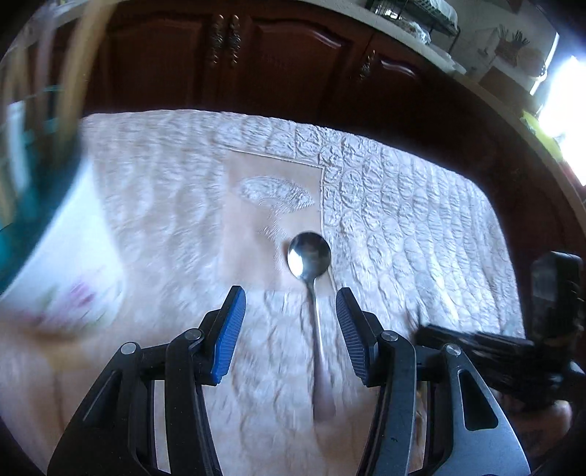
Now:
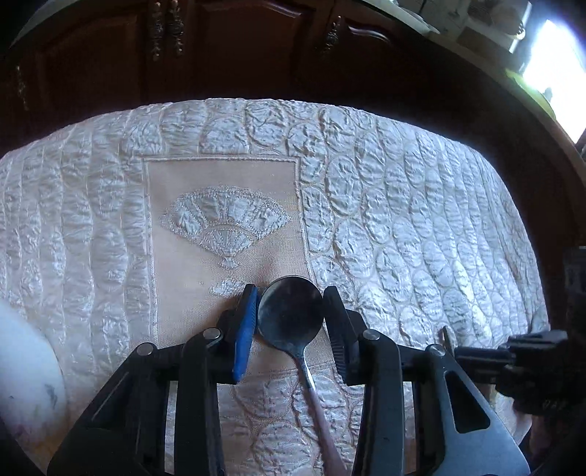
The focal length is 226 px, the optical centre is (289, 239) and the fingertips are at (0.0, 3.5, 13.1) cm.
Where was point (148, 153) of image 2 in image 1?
[231, 145]
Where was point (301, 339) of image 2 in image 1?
[312, 272]
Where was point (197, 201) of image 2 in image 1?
[258, 181]
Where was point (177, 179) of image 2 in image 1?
[247, 165]
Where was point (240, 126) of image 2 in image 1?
[291, 140]
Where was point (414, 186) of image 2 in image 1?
[404, 198]
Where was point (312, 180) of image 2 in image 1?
[331, 182]
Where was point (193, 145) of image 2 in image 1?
[261, 146]
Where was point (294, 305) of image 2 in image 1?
[312, 247]
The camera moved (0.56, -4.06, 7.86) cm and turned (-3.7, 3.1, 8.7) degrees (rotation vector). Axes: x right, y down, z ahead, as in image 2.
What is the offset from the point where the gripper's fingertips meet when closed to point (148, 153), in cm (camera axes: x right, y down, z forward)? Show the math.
Match in image 1: (231, 145)
Lens distortion: too large to triangulate
Depth ≈ 11.3 cm
Right of the camera ≈ -8.8 cm
Down from the camera ≈ -5.4 cm
Offset = (right, down, depth) - fingertips = (-8.8, -5.4, 11.3) - (0.0, 3.5, 13.1) = (-8.8, -8.9, -1.8) cm
Would the fingertips close on that exact spot? no
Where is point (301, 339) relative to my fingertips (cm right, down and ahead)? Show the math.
Match in image 1: (312, 272)
Lens distortion: too large to triangulate
Depth ≈ 11.0 cm
Right of the camera ≈ 0.6 cm
Down from the camera ≈ 5.2 cm
Offset = (right, down, depth) - fingertips = (0.6, 5.2, 11.0) - (0.0, 3.5, 13.1) = (0.6, 1.7, -2.1) cm
Would the fingertips close on that exact spot? maybe
